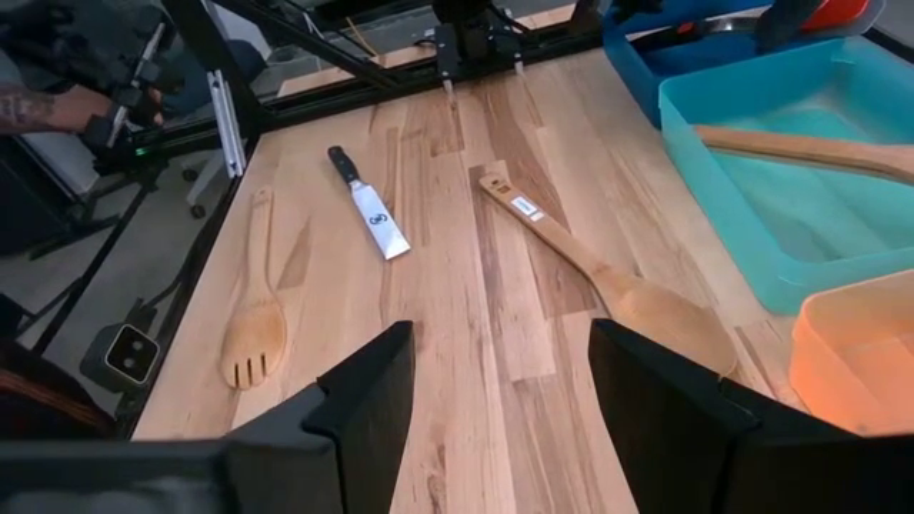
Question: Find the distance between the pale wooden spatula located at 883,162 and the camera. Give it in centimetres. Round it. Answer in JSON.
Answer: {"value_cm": 33}

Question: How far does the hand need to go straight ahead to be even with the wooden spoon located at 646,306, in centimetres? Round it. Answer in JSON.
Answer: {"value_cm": 22}

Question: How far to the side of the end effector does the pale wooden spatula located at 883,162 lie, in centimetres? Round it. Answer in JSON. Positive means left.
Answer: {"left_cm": -29}

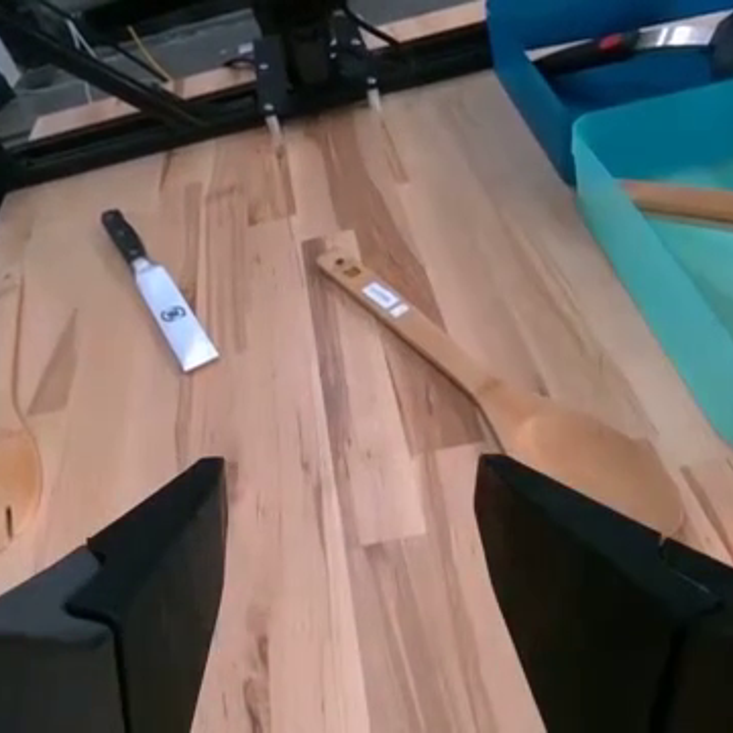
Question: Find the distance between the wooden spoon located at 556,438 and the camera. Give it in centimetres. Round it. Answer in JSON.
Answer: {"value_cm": 35}

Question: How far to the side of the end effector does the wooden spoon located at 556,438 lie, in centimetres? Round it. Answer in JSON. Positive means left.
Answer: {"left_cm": -13}

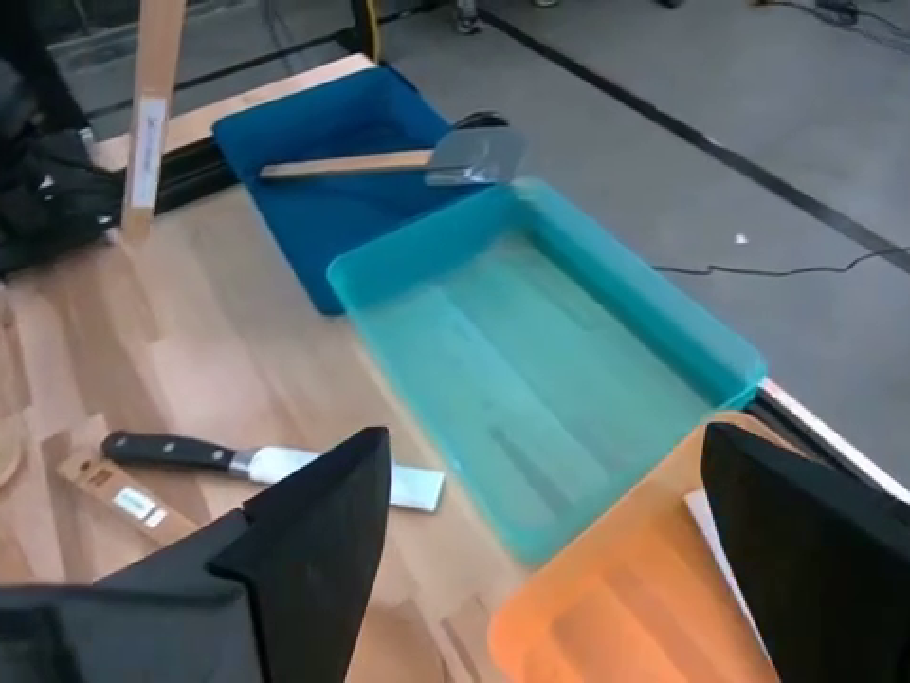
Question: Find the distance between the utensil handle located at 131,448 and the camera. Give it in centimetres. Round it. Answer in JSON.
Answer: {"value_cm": 41}

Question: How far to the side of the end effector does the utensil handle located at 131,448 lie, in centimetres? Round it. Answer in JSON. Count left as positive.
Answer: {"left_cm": 26}

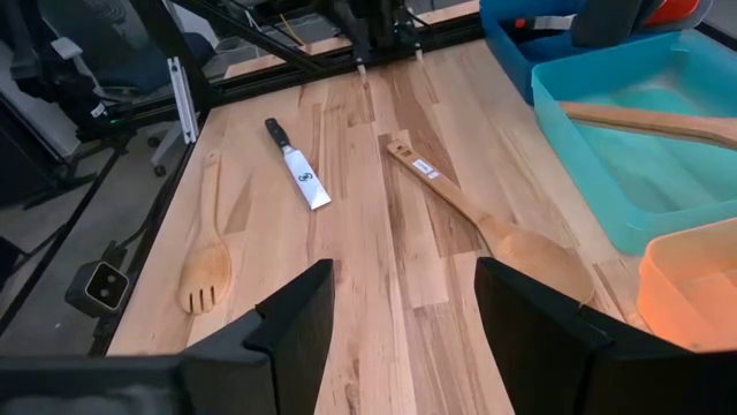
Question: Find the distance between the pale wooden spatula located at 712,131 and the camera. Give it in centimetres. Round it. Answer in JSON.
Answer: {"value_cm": 33}

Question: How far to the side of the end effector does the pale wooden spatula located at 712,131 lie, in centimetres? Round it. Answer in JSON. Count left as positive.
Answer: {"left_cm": -29}

